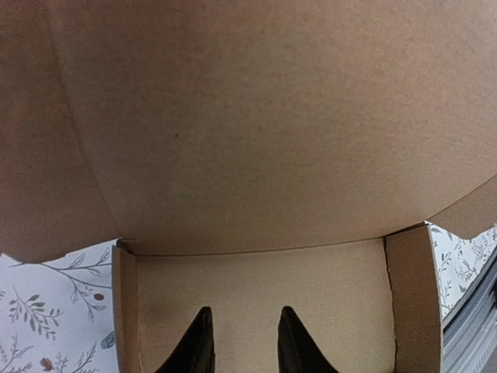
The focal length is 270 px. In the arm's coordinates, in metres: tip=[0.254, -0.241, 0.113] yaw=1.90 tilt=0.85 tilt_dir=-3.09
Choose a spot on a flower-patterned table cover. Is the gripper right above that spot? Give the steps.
Flower-patterned table cover: at (56, 302)
Going straight down, the gripper lands at: (203, 299)
Offset right in the image ~ -0.121 m
Offset up in the image ~ -0.016 m
Image right, in the arm's axes = (cos(yaw), sin(yaw)) = (cos(1.90), sin(1.90)) = (-0.323, 0.946)
Image up, in the arm's axes = (-sin(yaw), cos(yaw)) = (-0.946, -0.323)
Move = offset right * image right + offset up * image up = -0.121 * (-0.323, 0.946) + (-0.016) * (-0.946, -0.323) = (0.054, -0.109) m
Target = tip + move = (0.254, -0.241) + (0.054, -0.109) = (0.308, -0.350) m
Length of the move = sqrt(0.054**2 + (-0.109)**2) = 0.122 m
Lined up (within 0.02 m)? 0.122 >= 0.02, so no
